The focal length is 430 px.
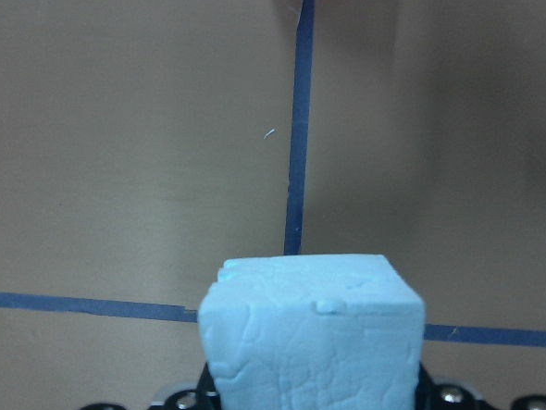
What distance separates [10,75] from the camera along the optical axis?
0.26m

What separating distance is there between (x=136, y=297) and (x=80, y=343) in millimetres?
48

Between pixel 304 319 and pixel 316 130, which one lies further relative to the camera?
pixel 316 130

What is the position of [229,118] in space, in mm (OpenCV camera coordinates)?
(-26, -52, 258)

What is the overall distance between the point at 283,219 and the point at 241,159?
4.4 cm

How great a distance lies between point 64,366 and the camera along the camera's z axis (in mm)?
276

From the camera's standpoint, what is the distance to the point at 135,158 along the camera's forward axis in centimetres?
26.3

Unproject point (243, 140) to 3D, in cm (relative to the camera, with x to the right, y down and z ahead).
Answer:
(-1.8, -3.9, 25.8)

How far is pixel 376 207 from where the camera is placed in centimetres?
25.7

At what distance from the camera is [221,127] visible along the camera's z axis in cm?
25.8

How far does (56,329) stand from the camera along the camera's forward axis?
10.80 inches

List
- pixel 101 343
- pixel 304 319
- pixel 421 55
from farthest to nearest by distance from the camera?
pixel 101 343 → pixel 421 55 → pixel 304 319

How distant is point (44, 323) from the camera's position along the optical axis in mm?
275

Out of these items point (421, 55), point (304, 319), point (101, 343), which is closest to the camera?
point (304, 319)

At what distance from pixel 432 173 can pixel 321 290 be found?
15.4cm

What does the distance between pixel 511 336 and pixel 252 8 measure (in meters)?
0.25

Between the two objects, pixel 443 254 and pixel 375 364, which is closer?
pixel 375 364

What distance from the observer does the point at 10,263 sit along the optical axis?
0.895ft

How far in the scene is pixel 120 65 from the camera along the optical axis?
0.850 feet

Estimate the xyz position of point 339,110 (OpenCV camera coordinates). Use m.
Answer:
(0.039, -0.056, 0.253)

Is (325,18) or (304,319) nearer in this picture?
(304,319)

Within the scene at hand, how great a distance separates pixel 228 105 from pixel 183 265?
0.334ft

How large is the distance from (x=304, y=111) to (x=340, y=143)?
0.03 metres
